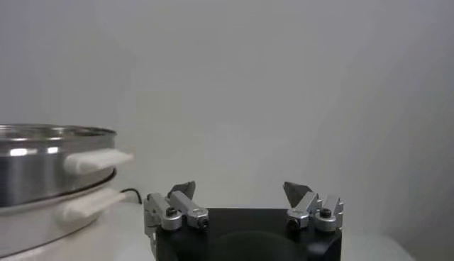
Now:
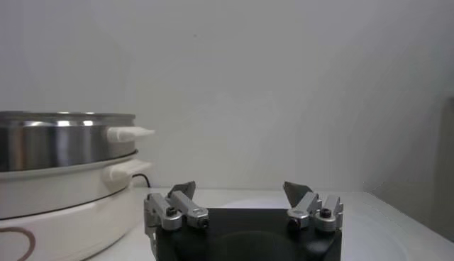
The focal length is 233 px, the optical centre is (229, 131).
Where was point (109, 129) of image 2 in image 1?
[67, 158]
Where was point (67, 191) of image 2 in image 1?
out of view
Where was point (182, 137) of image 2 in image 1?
[180, 152]
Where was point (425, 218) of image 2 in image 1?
out of view
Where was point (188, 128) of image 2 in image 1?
[187, 142]
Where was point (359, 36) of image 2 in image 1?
[394, 52]
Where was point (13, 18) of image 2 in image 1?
[17, 11]
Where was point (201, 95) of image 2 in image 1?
[204, 107]
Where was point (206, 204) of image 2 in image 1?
hidden
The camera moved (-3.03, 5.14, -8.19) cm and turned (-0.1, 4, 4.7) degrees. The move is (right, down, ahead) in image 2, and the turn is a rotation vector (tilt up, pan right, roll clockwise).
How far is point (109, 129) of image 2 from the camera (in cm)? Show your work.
Match in image 1: (67, 158)
Lens distortion: small
Without the rotation = (67, 158) rotated by (0.1, -4, -4.7) degrees = (45, 174)
Shift in x = 45 - 109 = -64 px
Pixels from centre = 45 - 229 = -184 px
Depth = (focal length × move right - pixels from centre × move ahead) / shift = (233 × (-3.03) - (-184) × (-8.19)) / (-64) = (-705.99 - 1506.96) / (-64) = -2212.95 / (-64) = 34.6 cm
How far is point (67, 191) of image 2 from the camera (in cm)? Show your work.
Match in image 1: out of view, so can't triangulate
Depth ≈ 31.0 cm
